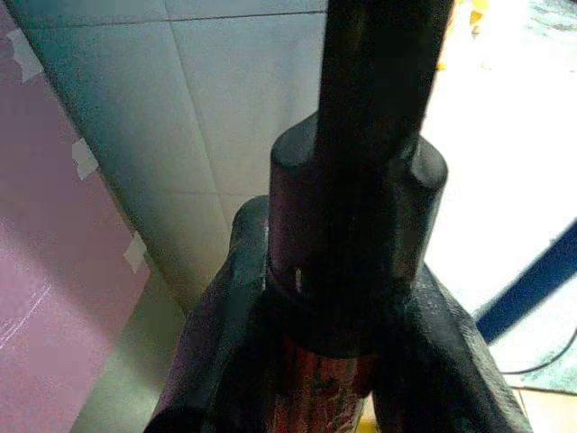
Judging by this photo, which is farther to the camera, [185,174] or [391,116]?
[185,174]

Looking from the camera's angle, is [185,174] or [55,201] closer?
[55,201]

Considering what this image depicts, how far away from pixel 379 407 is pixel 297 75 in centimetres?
33.8

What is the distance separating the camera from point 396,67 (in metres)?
0.053

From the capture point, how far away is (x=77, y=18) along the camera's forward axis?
13.87 inches

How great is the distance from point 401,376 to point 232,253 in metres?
0.038

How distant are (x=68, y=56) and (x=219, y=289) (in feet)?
1.388

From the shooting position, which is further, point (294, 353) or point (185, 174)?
point (185, 174)

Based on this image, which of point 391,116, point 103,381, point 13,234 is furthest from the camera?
point 103,381

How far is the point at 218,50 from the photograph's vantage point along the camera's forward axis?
1.164ft

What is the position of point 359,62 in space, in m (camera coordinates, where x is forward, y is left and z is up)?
(0.054, -0.010, 0.022)

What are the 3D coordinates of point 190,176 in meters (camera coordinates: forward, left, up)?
(0.475, 0.128, 0.051)

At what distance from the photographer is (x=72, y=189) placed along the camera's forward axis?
360mm

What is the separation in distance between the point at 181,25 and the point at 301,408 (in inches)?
14.21

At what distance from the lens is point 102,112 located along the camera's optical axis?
42.4cm

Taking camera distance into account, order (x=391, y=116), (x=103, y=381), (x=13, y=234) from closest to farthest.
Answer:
(x=391, y=116) < (x=13, y=234) < (x=103, y=381)

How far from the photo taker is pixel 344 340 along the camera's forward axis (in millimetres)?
61

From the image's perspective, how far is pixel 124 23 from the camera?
0.350 metres

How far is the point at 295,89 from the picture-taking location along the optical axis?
0.368 metres

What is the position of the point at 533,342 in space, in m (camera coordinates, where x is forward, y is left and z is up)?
(0.839, -0.557, -0.290)

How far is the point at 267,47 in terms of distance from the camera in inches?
13.54

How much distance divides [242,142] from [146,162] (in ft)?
0.450

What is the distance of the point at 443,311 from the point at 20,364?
0.343 m
